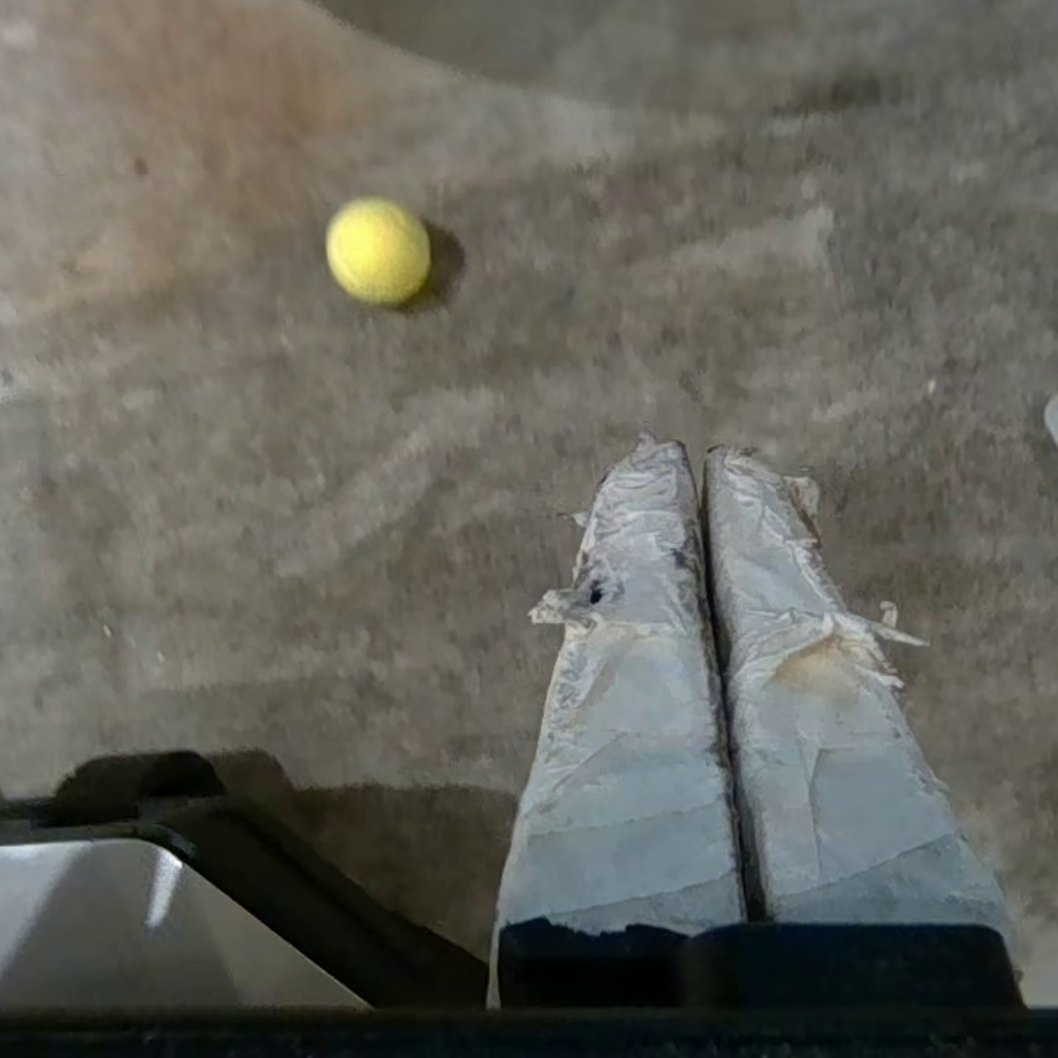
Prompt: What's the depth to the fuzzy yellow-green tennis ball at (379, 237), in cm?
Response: 59.8 cm

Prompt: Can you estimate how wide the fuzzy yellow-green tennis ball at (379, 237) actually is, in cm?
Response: 6.5 cm

